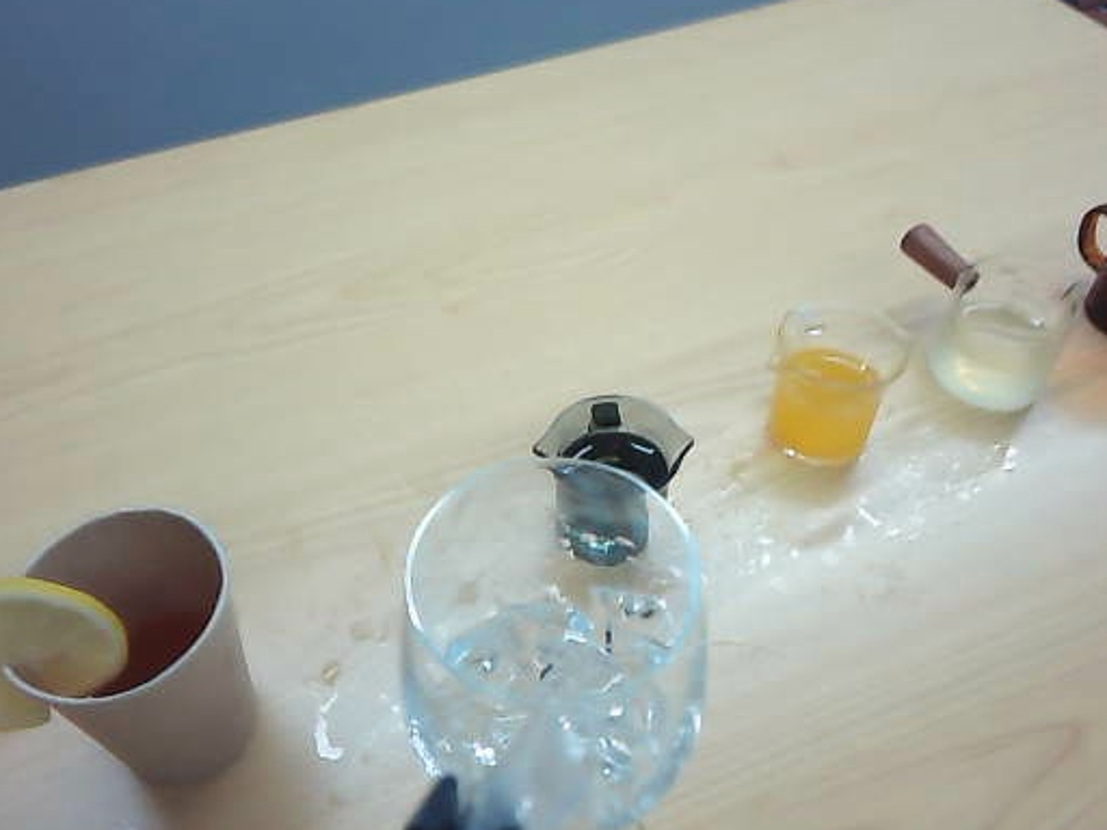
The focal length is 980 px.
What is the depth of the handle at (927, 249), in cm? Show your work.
Actual span ≈ 3.8 cm
Edges: (909, 232), (958, 278)
Span in the image = √((958 − 909)² + (278 − 232)²) = 67 px
Distance from the camera = focal length × actual span / span in the image = 980 × 3.8 / 67 = 55.6 cm
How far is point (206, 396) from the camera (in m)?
0.521
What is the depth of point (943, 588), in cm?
44.5
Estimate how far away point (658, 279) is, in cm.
58.6
